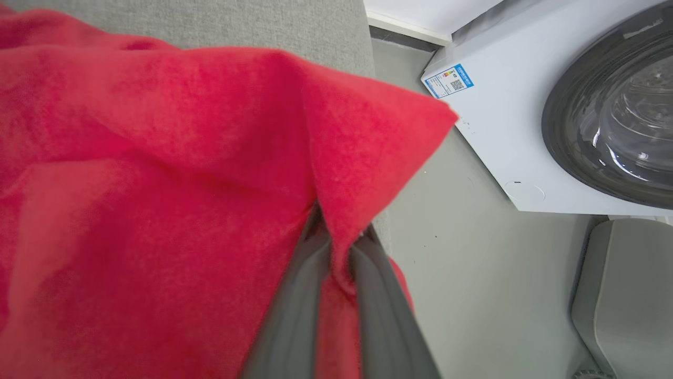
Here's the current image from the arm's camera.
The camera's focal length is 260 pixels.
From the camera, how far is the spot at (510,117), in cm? About 58.5 cm.
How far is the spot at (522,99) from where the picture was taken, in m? About 0.543 m.
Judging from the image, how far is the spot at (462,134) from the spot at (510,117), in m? About 0.146 m.
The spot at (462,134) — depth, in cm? About 72.4 cm.
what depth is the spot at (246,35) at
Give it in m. About 0.148 m.
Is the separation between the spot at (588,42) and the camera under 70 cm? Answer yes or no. Yes.
